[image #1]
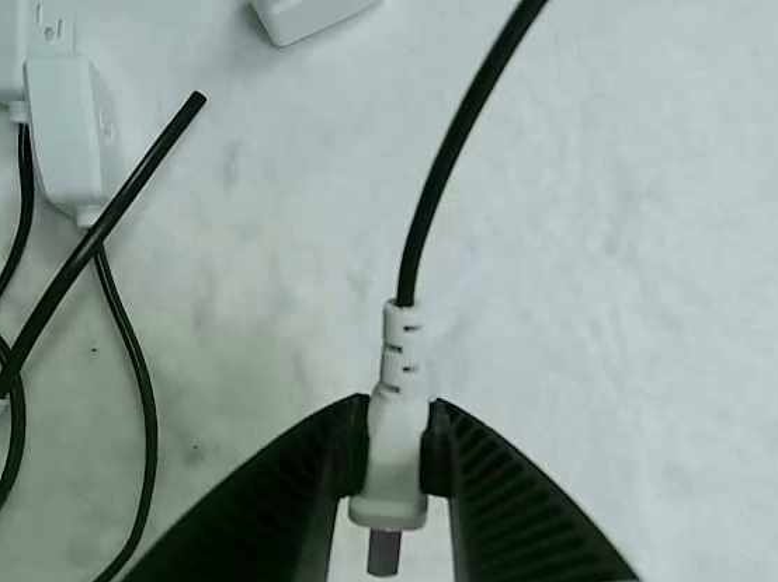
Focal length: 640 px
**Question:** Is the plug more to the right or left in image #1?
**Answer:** left

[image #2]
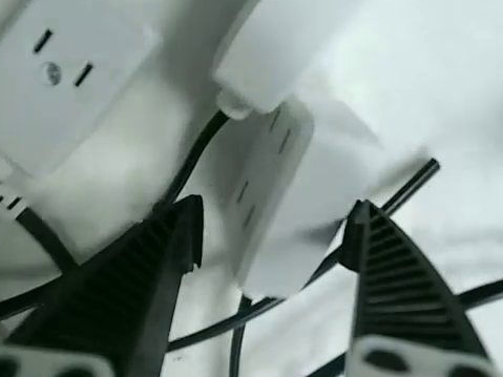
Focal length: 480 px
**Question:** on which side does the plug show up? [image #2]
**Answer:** left

